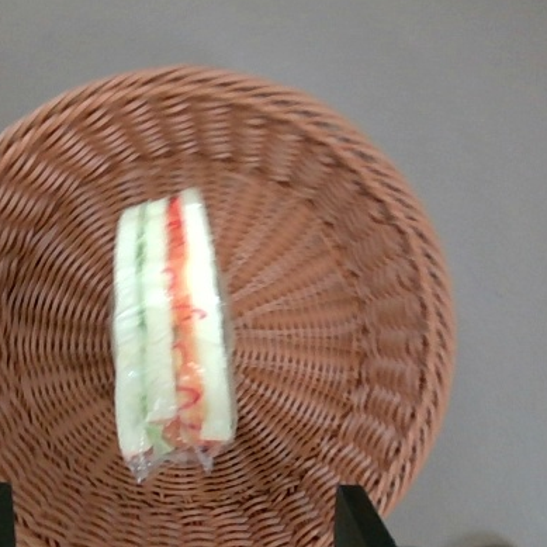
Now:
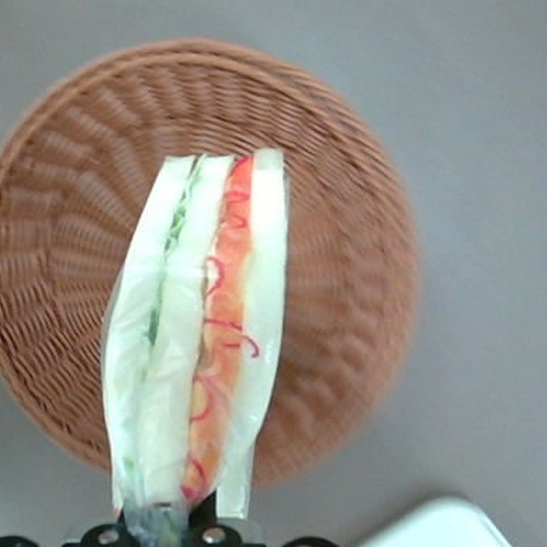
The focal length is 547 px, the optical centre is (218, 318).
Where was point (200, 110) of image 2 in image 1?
[178, 147]
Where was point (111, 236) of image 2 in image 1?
[79, 303]
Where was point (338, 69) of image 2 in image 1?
[322, 94]
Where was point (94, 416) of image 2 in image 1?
[84, 520]
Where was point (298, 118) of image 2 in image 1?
[297, 149]
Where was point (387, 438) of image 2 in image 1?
[418, 489]
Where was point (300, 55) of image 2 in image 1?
[279, 81]
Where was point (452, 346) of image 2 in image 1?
[474, 380]
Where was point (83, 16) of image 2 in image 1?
[23, 50]
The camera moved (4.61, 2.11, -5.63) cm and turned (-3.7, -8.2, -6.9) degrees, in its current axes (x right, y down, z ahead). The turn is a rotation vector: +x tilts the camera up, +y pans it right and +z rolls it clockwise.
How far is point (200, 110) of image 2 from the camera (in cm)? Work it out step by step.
Same point in image 1: (178, 147)
Lens distortion: small
Corrected for the turn = (178, 147) rotated by (3.7, 8.2, 6.9) degrees = (280, 108)
Disparity in x = 280 - 200 = 80 px
Pixels from centre = 280 - 218 = 62 px
Depth = (focal length * move right - pixels from centre * move ahead) / disparity = (547 * 4.61 - 62 * (-5.63)) / 80 = (2521.67 - (-349.06)) / 80 = 2870.73 / 80 = 35.9 cm
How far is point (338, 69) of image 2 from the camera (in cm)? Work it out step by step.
Same point in image 1: (322, 94)
Lens distortion: small
Corrected for the turn = (322, 94) rotated by (3.7, 8.2, 6.9) degrees = (441, 61)
Disparity in x = 441 - 338 = 103 px
Pixels from centre = 441 - 218 = 223 px
Depth = (focal length * move right - pixels from centre * move ahead) / disparity = (547 * 4.61 - 223 * (-5.63)) / 103 = (2521.67 - (-1255.49)) / 103 = 3777.16 / 103 = 36.7 cm
